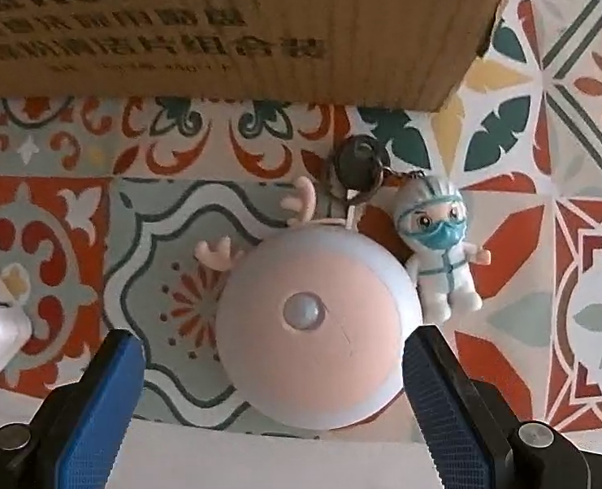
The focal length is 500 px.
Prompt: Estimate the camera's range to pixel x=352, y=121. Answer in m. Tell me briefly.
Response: The camera sees pixel x=352, y=121 at a depth of 0.196 m.

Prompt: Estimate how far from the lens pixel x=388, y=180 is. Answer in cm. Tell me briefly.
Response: The range from the camera to pixel x=388, y=180 is 19.3 cm.

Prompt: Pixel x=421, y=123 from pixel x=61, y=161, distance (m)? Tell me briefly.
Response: A straight line from pixel x=421, y=123 to pixel x=61, y=161 would be 0.156 m long.

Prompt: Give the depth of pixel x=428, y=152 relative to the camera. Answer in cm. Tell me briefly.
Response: Pixel x=428, y=152 lies at roughly 19.4 cm from the camera.

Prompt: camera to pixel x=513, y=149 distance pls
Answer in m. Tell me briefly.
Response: Pixel x=513, y=149 has a depth from the camera of 0.191 m.

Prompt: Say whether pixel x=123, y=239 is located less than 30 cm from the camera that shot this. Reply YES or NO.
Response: YES

